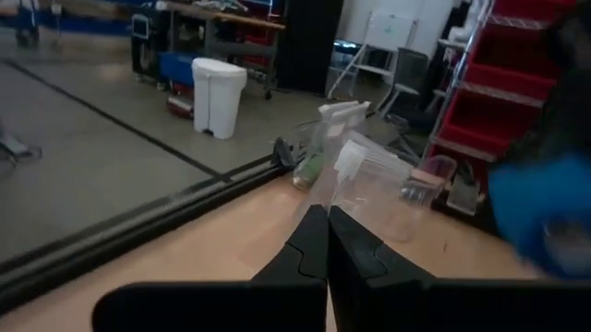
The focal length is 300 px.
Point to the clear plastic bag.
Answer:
(340, 189)

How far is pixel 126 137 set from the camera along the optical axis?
2.334 m

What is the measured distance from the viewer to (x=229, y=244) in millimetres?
375

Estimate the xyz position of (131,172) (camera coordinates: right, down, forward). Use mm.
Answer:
(-1071, 27, 1918)

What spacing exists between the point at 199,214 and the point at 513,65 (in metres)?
1.770

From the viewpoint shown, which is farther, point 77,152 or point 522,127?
point 77,152

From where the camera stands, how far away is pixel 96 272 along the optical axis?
30.3 centimetres

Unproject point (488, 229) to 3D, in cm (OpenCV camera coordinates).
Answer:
(33.4, 10.6, 51.9)

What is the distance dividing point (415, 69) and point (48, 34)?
5.108 metres

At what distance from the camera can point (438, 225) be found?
1.682 feet

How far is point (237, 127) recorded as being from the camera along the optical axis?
2985 mm

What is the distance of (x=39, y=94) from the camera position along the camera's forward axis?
2.774 m

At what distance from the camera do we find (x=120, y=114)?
271.1 cm

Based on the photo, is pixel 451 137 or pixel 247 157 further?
pixel 247 157

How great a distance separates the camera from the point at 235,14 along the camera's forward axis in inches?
136.61

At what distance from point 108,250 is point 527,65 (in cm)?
189.1

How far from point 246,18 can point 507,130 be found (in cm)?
282.4
